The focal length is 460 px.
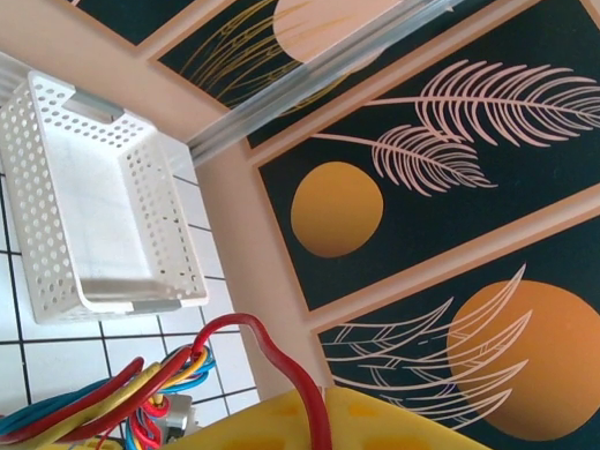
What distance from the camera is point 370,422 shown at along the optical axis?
74mm

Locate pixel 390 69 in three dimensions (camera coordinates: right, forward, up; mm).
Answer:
(164, 831, 280)

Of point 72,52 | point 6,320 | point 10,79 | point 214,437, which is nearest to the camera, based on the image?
point 214,437

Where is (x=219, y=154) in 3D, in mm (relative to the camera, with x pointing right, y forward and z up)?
(-169, 977, 149)

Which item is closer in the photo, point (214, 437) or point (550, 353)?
point (214, 437)

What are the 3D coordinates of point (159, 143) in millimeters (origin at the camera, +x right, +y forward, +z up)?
(-214, 709, 124)

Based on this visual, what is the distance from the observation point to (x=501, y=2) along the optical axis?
756mm

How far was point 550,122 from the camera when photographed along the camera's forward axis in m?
0.69

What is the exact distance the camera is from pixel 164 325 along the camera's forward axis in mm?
648

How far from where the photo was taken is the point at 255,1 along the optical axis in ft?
2.30

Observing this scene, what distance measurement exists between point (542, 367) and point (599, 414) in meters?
0.09

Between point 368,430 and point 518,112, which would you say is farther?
point 518,112

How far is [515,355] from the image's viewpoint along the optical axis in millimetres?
664

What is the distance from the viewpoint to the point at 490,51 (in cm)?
75.3

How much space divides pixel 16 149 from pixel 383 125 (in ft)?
1.85

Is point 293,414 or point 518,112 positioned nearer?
point 293,414

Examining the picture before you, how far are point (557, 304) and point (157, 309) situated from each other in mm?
556

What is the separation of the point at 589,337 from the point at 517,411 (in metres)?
0.15

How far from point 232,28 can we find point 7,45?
31.4 cm

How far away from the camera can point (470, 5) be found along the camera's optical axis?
30.71 inches

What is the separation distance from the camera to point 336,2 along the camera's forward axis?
75.8 centimetres

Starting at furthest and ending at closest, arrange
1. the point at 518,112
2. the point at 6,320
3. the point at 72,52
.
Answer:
1. the point at 518,112
2. the point at 72,52
3. the point at 6,320

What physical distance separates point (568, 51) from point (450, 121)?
199 millimetres
